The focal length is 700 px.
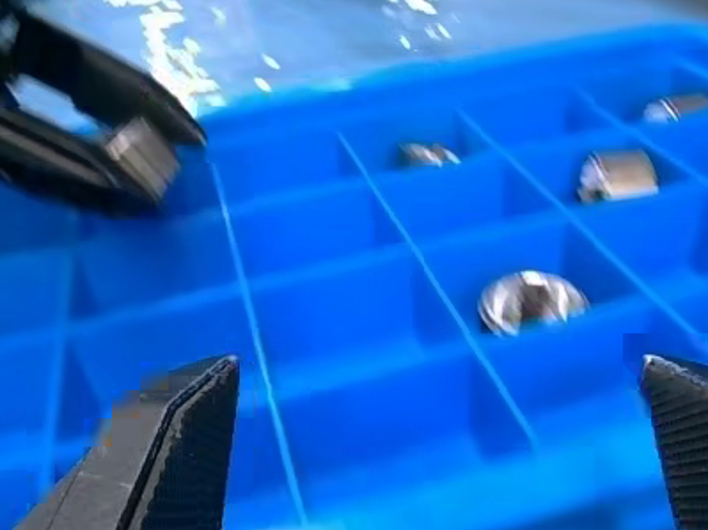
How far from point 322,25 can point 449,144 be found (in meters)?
0.33

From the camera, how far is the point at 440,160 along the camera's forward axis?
0.928 ft

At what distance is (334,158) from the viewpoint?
29.3 cm

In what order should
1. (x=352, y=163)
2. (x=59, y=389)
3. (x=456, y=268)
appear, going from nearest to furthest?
(x=59, y=389) < (x=456, y=268) < (x=352, y=163)

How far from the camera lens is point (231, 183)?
284 mm

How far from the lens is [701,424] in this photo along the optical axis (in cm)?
8.6

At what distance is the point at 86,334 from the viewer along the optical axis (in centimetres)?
19.7

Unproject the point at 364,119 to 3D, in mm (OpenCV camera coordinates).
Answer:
(4, -59, 291)

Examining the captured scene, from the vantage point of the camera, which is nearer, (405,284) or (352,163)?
(405,284)

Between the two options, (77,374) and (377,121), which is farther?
(377,121)

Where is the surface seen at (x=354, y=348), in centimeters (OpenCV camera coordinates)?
(0.0, 2.7, 22.6)

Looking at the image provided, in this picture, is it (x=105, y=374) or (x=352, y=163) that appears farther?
(x=352, y=163)

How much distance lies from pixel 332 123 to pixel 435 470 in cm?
15.5

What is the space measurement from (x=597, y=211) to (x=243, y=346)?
123mm

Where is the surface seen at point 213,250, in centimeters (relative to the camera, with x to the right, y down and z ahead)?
(-4.9, -0.5, 24.5)

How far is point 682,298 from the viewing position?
19.6cm

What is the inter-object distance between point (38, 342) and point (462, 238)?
0.426 ft

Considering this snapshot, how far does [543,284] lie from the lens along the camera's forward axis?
210 mm

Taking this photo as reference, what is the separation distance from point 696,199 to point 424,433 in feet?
0.43

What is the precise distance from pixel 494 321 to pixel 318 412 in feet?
0.21

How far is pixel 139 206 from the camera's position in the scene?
225mm

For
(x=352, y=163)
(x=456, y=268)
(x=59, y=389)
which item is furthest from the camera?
(x=352, y=163)

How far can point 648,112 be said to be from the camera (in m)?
0.31
